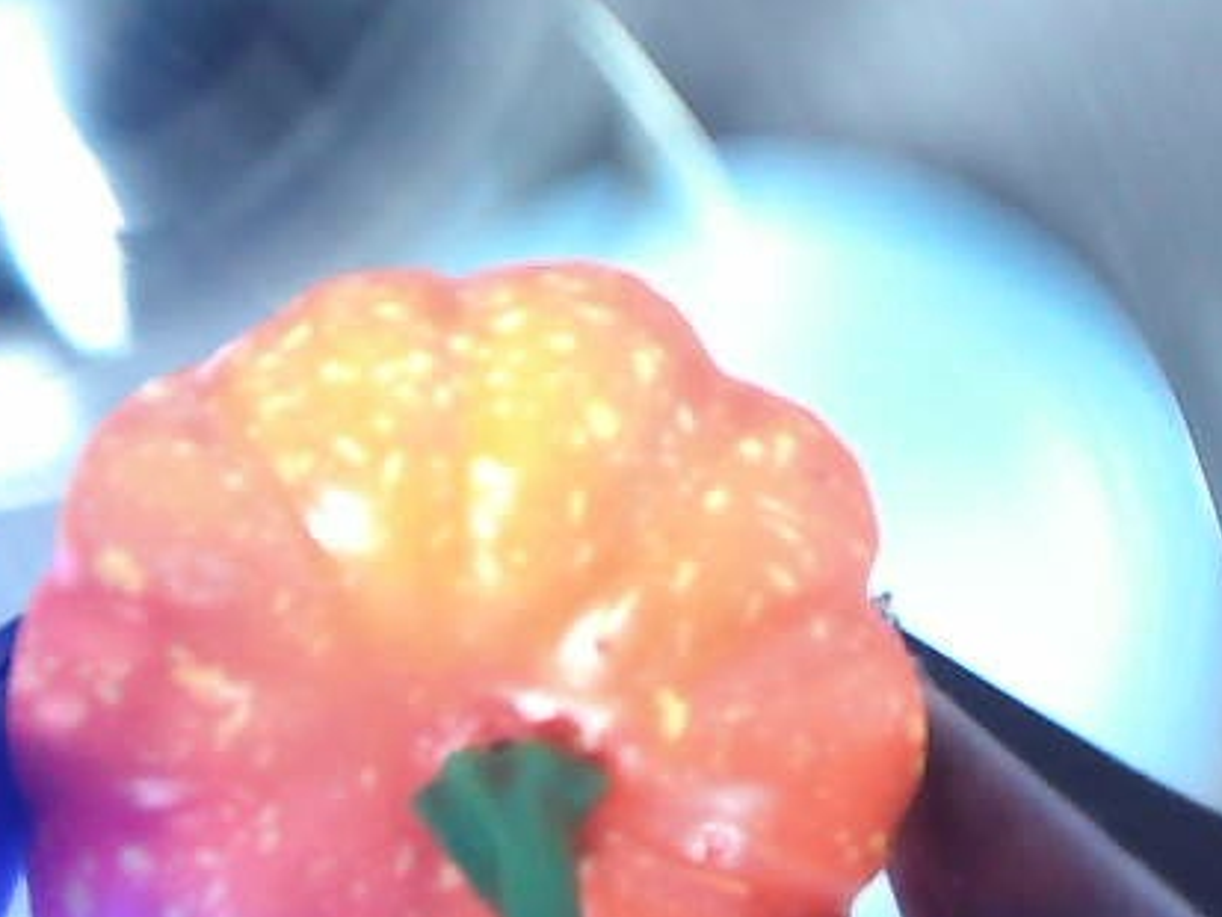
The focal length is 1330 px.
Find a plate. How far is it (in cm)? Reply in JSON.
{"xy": [966, 430], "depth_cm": 32.2}
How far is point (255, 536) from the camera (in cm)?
10.0
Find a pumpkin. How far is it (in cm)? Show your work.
Location: (480, 667)
Opposite edges: (10, 684), (918, 684)
Size in the image = 918 - 10 = 908 px
True size ~ 7.3 cm
Depth = focal length * true size / size in the image = 1330 * 7.3 / 908 = 10.7 cm
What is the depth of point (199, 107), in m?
0.33
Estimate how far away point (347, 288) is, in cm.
11.3
